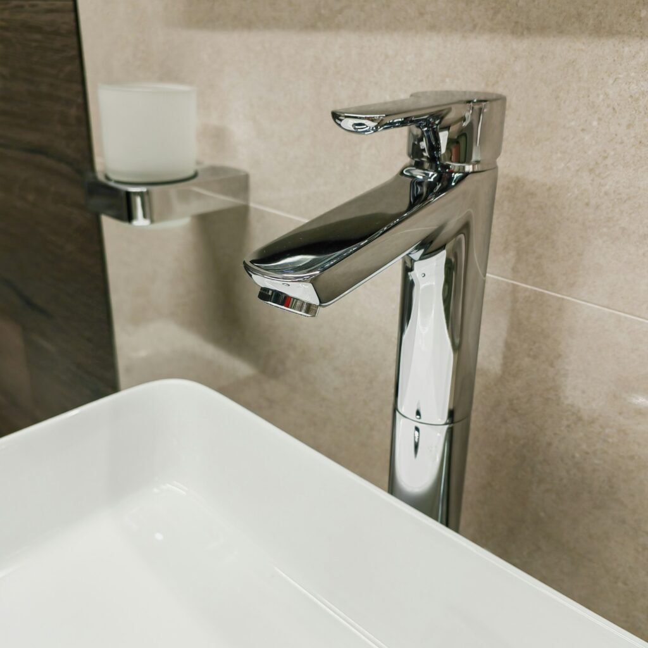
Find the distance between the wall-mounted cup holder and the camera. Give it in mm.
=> 772 mm
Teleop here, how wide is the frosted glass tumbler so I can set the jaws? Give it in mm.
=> 71 mm
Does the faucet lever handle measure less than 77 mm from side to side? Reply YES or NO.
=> YES
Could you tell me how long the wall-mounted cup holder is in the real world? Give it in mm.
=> 118 mm
